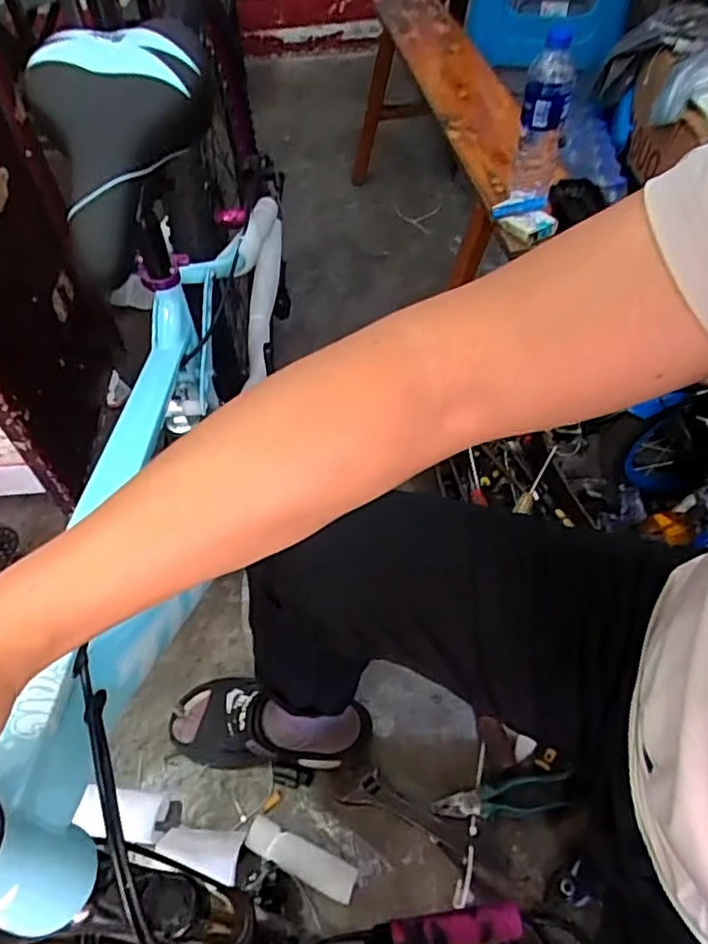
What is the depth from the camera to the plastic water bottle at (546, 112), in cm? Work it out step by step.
Opposite edges: (561, 25), (527, 195)
Actual size parallel to the image plane ~ 25.7 cm
Size in the image = sqrt((561 - 527)**2 + (195 - 25)**2) = 173 px
Focal length ~ 640 px
Distance = focal length * actual size / size in the image = 640 * 25.7 / 173 = 95.1 cm
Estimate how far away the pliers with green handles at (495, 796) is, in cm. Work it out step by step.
Opposite edges: (432, 804), (574, 792)
Actual size parallel to the image plane ~ 18.8 cm
Size in the image = sqrt((574 - 432)**2 + (804 - 792)**2) = 143 px
Distance = focal length * actual size / size in the image = 640 * 18.8 / 143 = 84.1 cm
